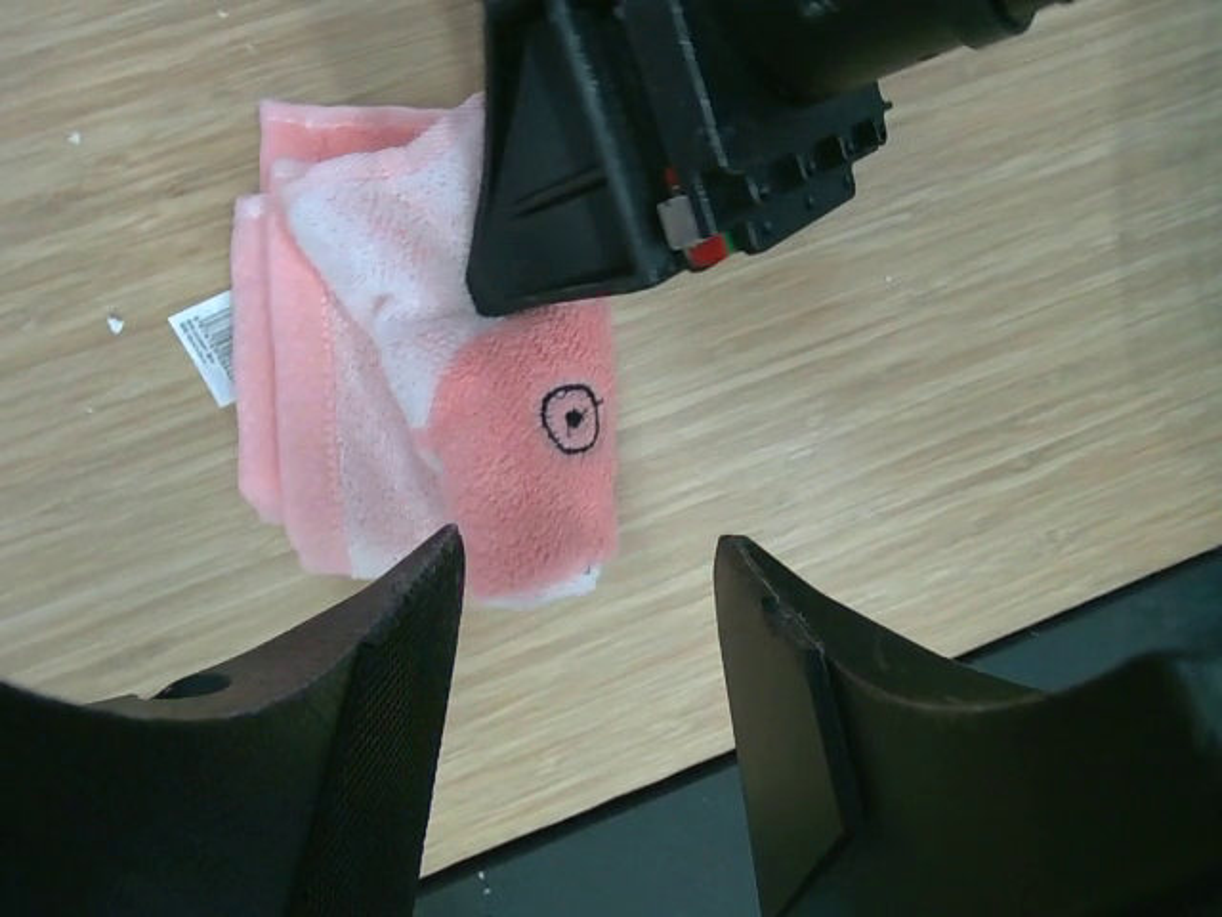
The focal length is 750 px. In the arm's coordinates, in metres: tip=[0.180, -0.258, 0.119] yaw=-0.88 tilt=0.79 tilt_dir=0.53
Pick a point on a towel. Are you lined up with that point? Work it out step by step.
Towel: at (409, 390)
Going straight down, the gripper lands at: (561, 506)
Offset right in the picture ≈ -0.041 m
Offset up in the picture ≈ 0.032 m
Picture right, in the arm's axes = (cos(yaw), sin(yaw)) = (cos(-0.88), sin(-0.88)) = (0.637, -0.771)
Picture up, in the arm's axes = (-sin(yaw), cos(yaw)) = (0.771, 0.637)
Move = offset right · picture right + offset up · picture up = -0.041 · (0.637, -0.771) + 0.032 · (0.771, 0.637) = (-0.001, 0.052) m
New position = tip + move = (0.180, -0.258) + (-0.001, 0.052) = (0.179, -0.206) m
Length of the move = √((-0.001)² + 0.052²) = 0.052 m
Lined up (within 0.02 m)? 0.052 ≥ 0.02, so no
